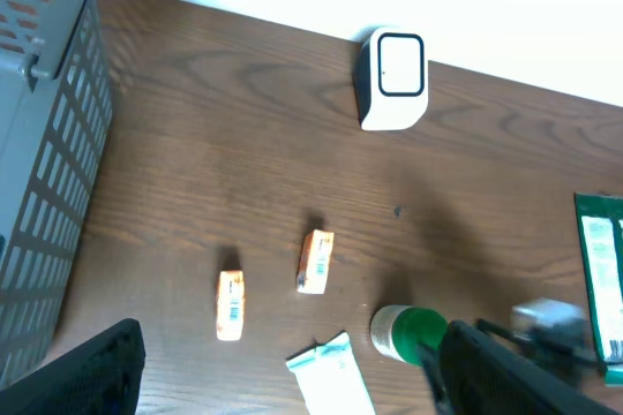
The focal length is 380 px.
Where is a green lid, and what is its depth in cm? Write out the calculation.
Position in the image: (420, 324)
Edge pixels: (398, 352), (438, 312)
Apparent size = √((438 − 398)² + (352 − 312)²) = 57 px
Actual size ≈ 6.4 cm
Depth = focal length × actual size ÷ apparent size = 380 × 6.4 ÷ 57 = 42.7 cm
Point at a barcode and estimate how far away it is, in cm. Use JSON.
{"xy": [621, 346], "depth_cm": 58.0}
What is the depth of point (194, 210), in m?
0.477
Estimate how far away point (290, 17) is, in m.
0.560
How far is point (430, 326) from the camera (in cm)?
40.7
